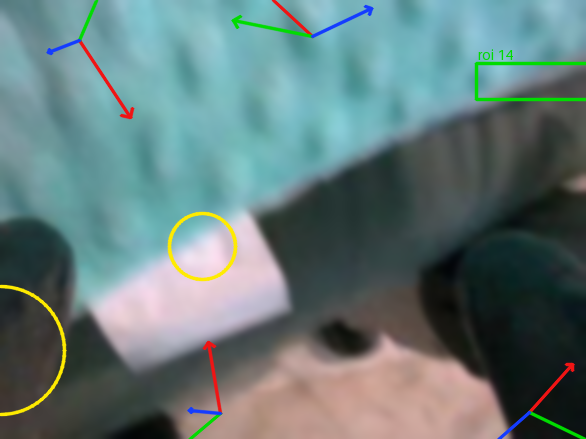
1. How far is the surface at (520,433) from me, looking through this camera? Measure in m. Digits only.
0.088
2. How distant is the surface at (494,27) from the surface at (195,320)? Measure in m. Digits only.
0.116
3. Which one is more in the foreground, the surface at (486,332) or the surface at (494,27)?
surface at (486,332)
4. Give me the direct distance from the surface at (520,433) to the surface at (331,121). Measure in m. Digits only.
0.087
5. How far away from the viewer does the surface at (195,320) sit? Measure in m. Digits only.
0.172
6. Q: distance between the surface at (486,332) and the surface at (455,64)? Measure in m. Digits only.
0.095
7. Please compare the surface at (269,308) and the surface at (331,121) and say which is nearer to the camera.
surface at (331,121)
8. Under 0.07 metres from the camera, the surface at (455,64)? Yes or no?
No
